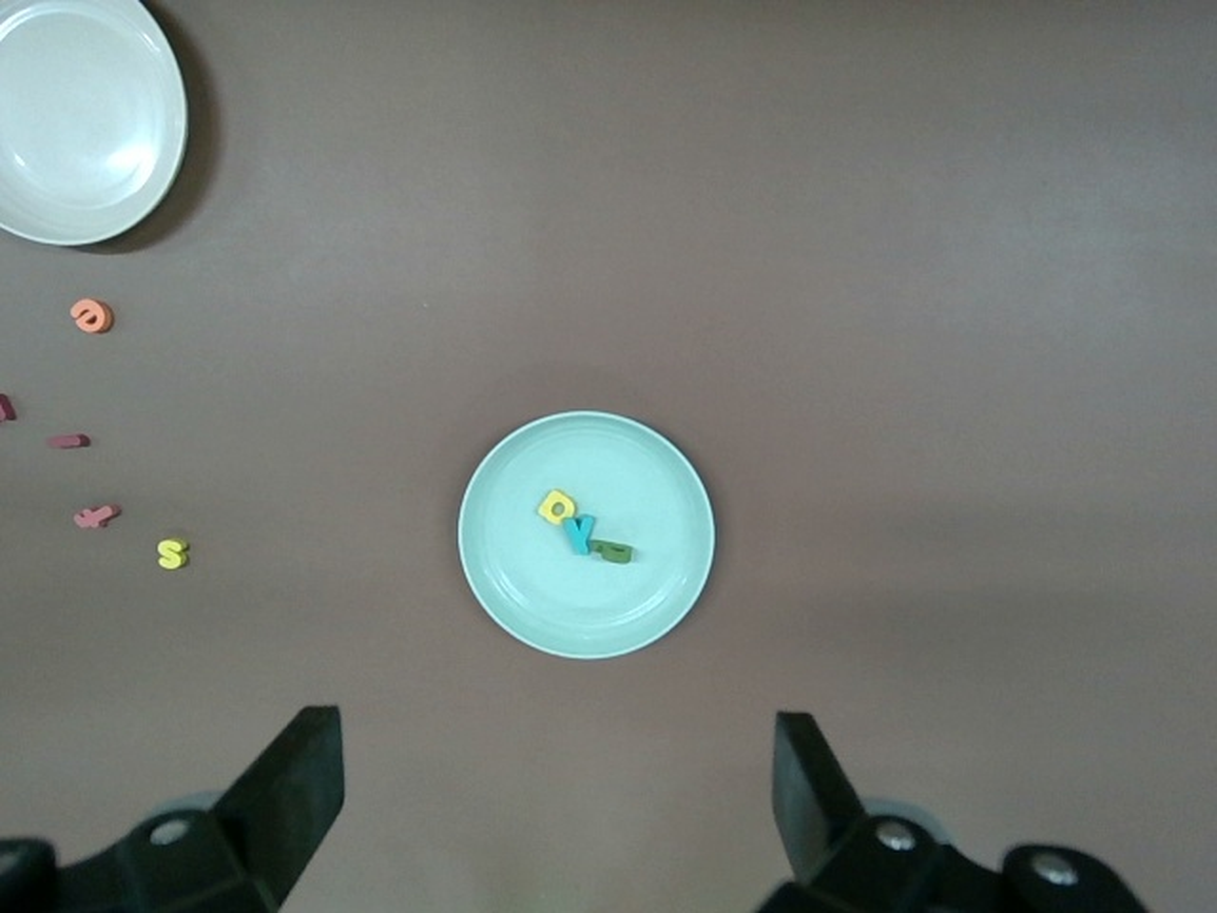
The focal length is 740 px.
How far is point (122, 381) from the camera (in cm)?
59.3
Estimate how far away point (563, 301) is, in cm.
56.8
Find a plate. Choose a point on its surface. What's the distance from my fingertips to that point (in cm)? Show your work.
Where the fingertips would meet: at (564, 727), depth ≈ 16.4 cm
Plate: at (580, 607), depth ≈ 60.4 cm
Forward = object depth − fingertip depth = 60.4 − 16.4 = 44.0 cm
Right of the fingertips ≈ -1.6 cm
Down from the fingertips ≈ 6.2 cm
Straight-line distance = √(forward² + right² + down²) = √(44.0² + (-1.6)² + 6.2²) = 44.5 cm
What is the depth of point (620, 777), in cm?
63.5
